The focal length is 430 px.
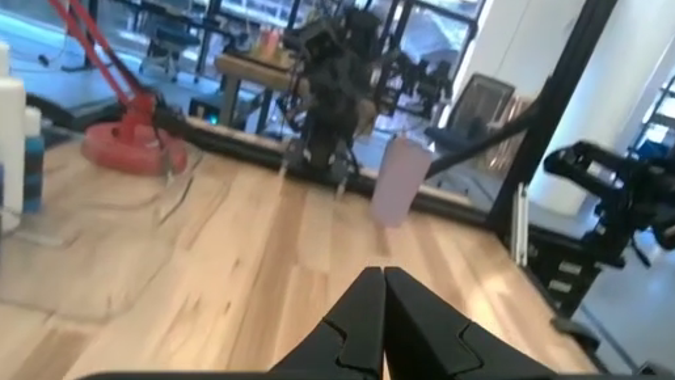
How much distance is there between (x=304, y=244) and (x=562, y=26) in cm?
438.6

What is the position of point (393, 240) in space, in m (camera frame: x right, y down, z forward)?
(0.086, 0.077, 0.642)

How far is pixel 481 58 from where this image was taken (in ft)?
13.86

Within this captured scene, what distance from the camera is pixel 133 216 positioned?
491 mm

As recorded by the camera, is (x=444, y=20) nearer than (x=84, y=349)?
No

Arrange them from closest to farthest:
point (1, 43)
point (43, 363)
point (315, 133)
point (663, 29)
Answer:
point (43, 363) < point (1, 43) < point (315, 133) < point (663, 29)

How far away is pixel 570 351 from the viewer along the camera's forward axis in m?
0.49

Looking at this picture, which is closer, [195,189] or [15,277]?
[15,277]

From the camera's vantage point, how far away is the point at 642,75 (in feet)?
11.99

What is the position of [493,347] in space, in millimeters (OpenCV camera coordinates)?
(24, 25, 64)

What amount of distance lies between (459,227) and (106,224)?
572 mm

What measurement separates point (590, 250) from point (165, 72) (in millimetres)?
4299

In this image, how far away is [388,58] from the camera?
23.16 inches

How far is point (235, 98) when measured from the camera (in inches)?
82.16

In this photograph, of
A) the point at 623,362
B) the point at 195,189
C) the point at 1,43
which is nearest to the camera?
the point at 1,43

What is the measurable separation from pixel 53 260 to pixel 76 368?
138 millimetres

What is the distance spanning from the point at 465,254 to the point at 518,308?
0.441ft

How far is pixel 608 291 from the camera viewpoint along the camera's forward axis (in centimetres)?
283.8

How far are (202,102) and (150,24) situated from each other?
2.10 m

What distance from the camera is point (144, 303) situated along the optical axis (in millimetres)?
367

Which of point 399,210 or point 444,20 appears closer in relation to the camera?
point 399,210

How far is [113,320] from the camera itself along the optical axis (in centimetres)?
34.0

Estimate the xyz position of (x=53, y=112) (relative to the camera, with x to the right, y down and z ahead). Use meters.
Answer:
(-0.408, -0.111, 0.623)
